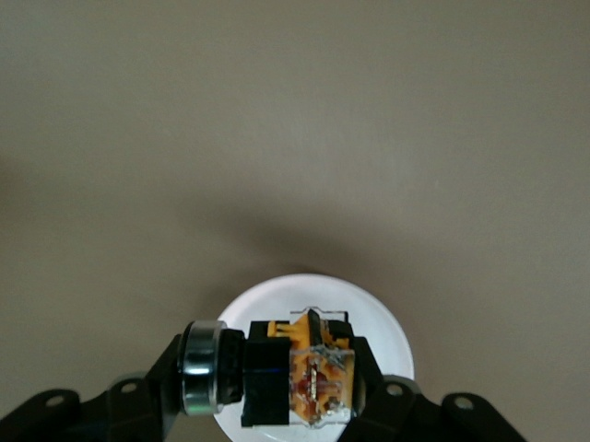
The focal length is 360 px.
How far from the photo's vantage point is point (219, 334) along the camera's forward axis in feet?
0.44

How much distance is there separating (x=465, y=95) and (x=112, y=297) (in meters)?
0.36

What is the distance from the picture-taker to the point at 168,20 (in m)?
0.30

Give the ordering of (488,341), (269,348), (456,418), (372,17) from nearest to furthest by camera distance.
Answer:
(456,418) < (269,348) < (372,17) < (488,341)

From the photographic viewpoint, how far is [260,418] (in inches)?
5.04

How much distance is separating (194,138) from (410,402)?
10.65 inches

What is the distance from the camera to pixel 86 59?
1.012 feet

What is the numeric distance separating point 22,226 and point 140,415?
12.41 inches

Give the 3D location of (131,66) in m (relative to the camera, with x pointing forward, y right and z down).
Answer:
(0.307, -0.144, -0.135)

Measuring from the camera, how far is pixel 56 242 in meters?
0.33

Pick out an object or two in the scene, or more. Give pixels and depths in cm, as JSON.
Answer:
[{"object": "switch", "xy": [298, 369], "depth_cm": 12.8}, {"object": "plate", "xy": [312, 296], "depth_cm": 31.2}]

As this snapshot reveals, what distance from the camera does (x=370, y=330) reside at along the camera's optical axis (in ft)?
1.03

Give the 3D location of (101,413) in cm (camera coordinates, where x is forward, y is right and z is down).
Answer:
(10.5, -5.8, 5.7)

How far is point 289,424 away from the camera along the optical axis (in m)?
0.13

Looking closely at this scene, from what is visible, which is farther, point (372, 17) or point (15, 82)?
point (15, 82)

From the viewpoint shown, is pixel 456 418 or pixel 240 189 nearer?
pixel 456 418

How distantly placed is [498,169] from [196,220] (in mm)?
262

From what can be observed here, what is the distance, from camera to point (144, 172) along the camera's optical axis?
315mm
